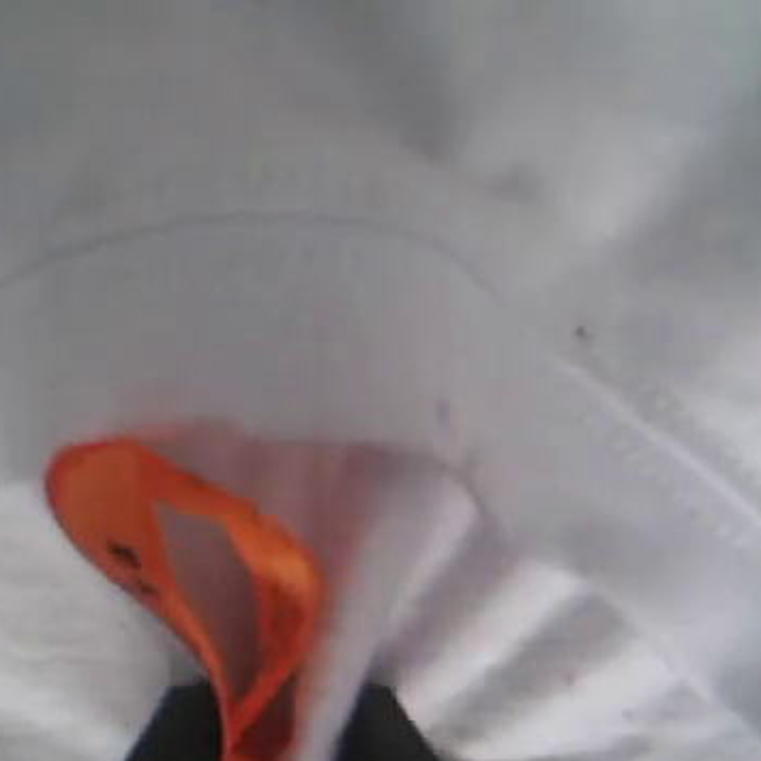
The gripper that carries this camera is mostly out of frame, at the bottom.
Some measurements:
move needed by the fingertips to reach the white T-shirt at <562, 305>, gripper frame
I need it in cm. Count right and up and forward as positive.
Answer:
[+3.1, +5.0, +0.8]
